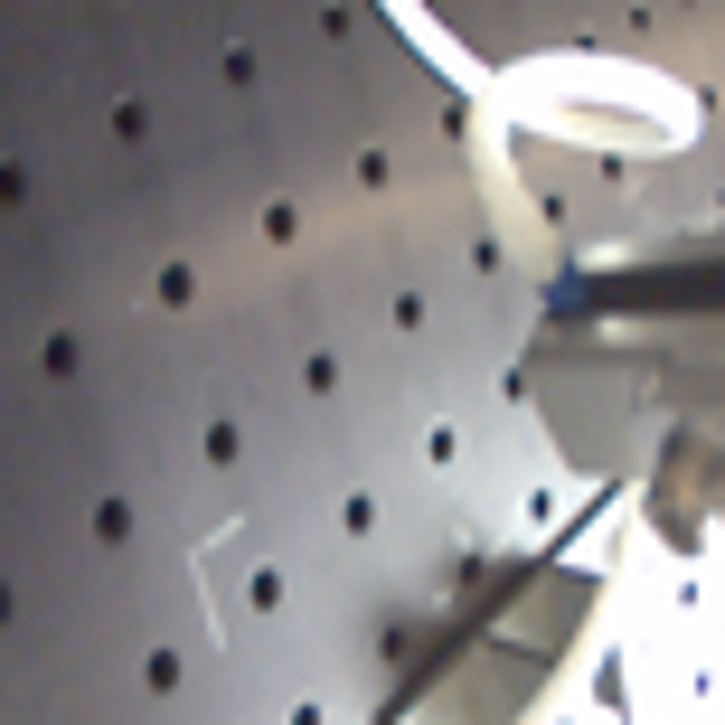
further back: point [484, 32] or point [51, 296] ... point [484, 32]
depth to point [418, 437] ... 0.219 m
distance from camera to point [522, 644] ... 0.234 m
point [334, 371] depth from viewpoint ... 0.205 m
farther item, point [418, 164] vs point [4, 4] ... point [418, 164]
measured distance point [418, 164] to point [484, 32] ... 0.032 m
